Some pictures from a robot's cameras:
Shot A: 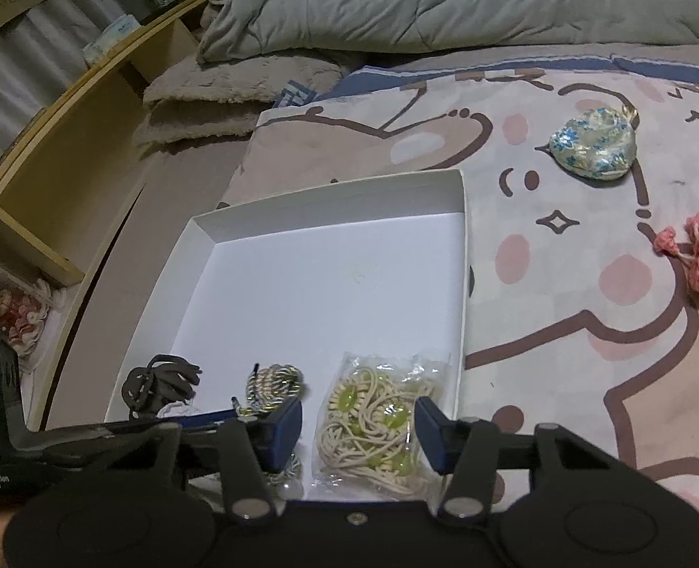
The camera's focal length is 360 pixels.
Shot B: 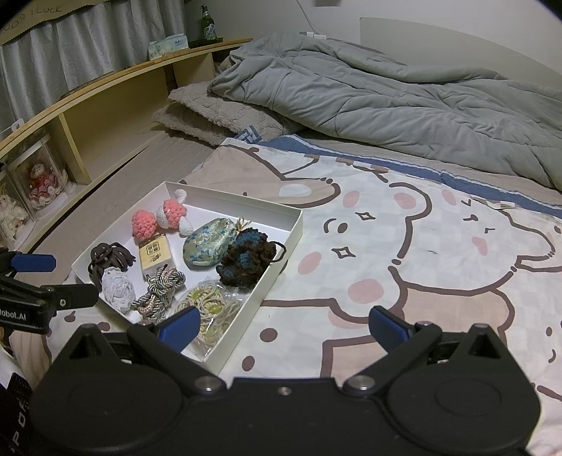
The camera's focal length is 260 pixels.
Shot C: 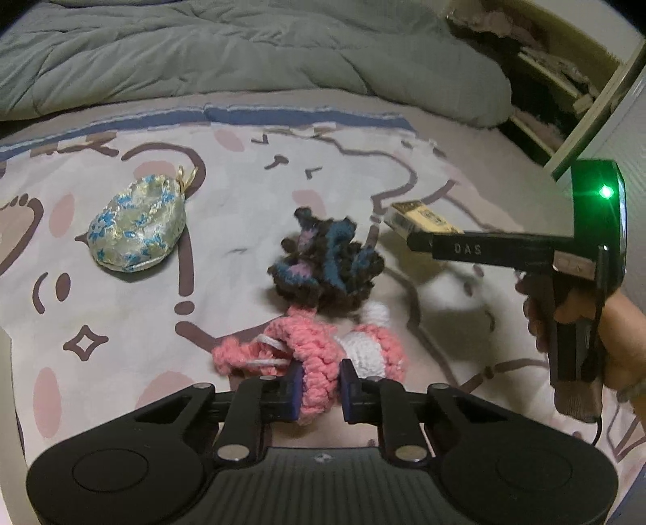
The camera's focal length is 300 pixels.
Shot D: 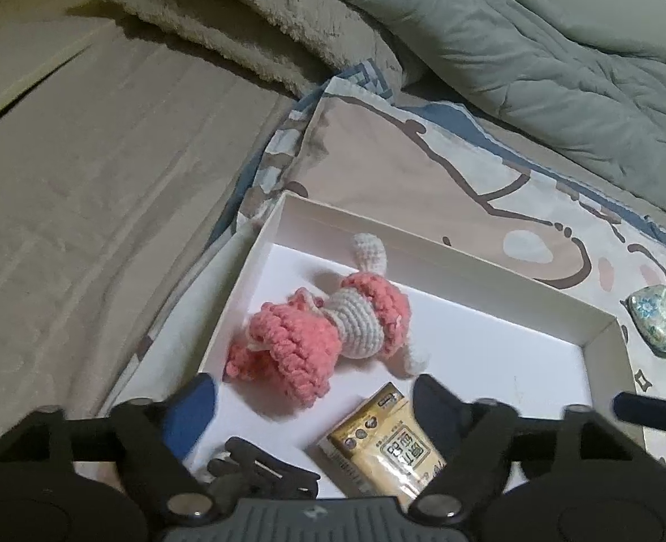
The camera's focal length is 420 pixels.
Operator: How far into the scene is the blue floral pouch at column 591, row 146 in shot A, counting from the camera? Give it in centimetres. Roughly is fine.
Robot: 25 cm.
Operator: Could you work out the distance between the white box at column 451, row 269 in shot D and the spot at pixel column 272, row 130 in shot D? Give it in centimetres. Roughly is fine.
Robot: 25 cm.
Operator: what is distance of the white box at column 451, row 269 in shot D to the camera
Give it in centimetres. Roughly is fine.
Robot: 31 cm.
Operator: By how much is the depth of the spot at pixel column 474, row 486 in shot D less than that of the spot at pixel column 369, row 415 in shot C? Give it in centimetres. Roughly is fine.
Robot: 3 cm.
